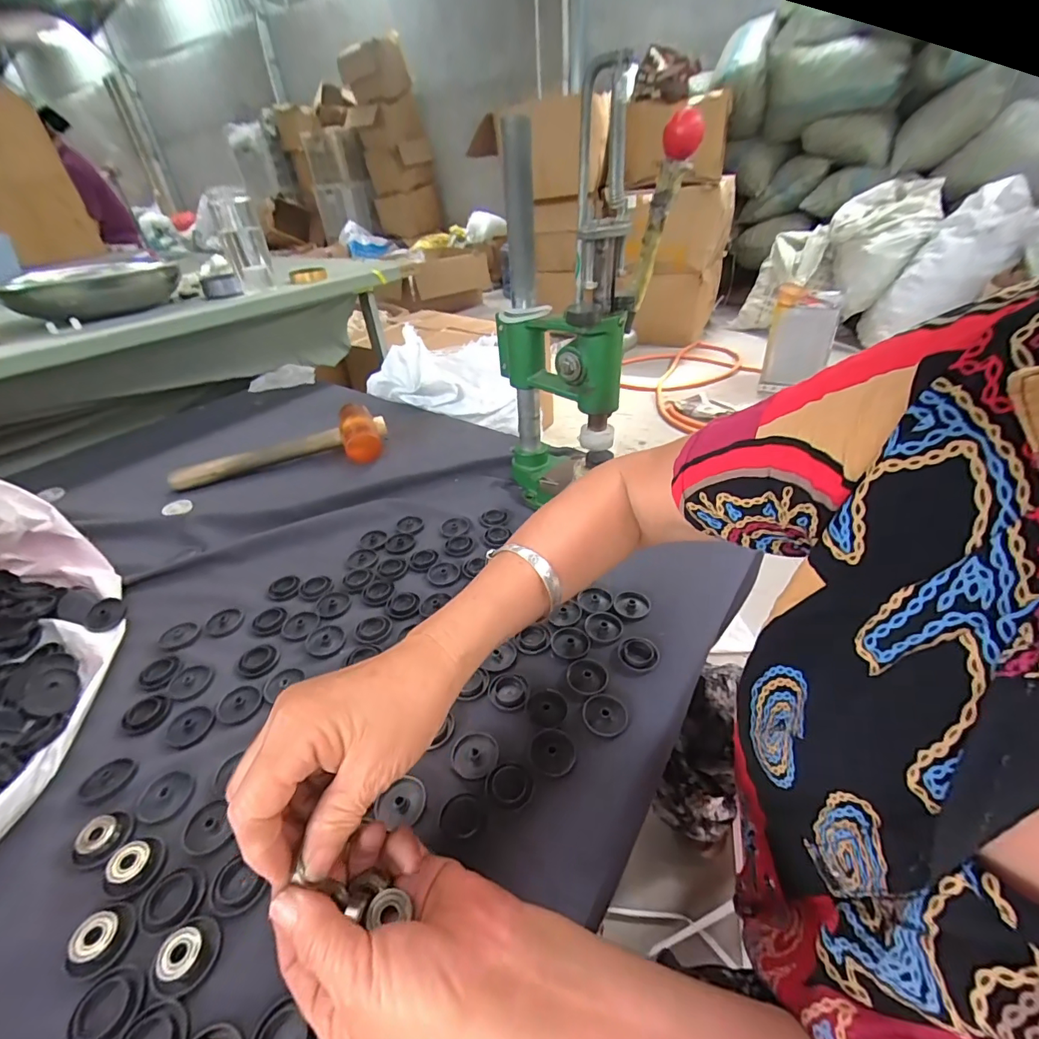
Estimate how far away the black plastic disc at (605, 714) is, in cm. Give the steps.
Edges: (582, 716), (628, 716)
True span ≈ 3.6 cm
Span in the image = 628 - 582 = 46 px
Focal length ≈ 470 px
Depth = focal length × true span / span in the image = 470 × 3.6 / 46 = 36.8 cm
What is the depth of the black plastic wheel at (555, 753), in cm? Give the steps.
Edges: (552, 729), (553, 778)
True span ≈ 3.5 cm
Span in the image = √((553 - 552)² + (778 - 729)²) = 49 px
Depth = focal length × true span / span in the image = 470 × 3.5 / 49 = 33.6 cm
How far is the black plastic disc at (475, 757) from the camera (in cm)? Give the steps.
Edges: (475, 733), (475, 781)
True span ≈ 3.5 cm
Span in the image = 781 - 733 = 48 px
Depth = focal length × true span / span in the image = 470 × 3.5 / 48 = 34.3 cm
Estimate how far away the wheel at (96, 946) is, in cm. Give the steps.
Edges: (131, 909), (68, 973)
True span ≈ 5.0 cm
Span in the image = √((131 - 68)² + (973 - 909)²) = 90 px
Depth = focal length × true span / span in the image = 470 × 5.0 / 90 = 26.1 cm
